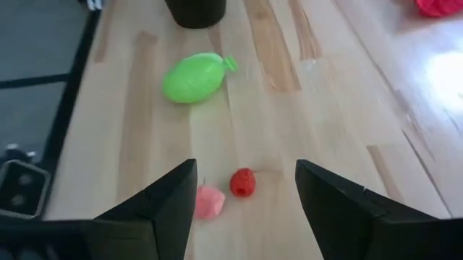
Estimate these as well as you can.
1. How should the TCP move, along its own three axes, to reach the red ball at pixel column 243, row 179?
Right: 2 millimeters, then down: 59 millimeters, then forward: 83 millimeters
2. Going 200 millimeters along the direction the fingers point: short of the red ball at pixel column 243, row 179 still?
No
